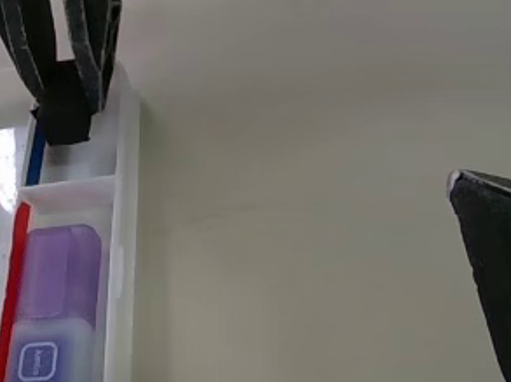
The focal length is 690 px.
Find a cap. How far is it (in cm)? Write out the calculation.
Location: (63, 253)
Opposite edges: (22, 270), (97, 276)
Span in the image = √((97 − 22)² + (276 − 270)²) = 75 px
Real span ≈ 2.5 cm
Depth = focal length × real span ÷ span in the image = 690 × 2.5 ÷ 75 = 23.0 cm
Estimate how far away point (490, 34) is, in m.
0.255
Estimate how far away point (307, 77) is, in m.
0.262
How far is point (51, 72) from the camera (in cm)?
25.1
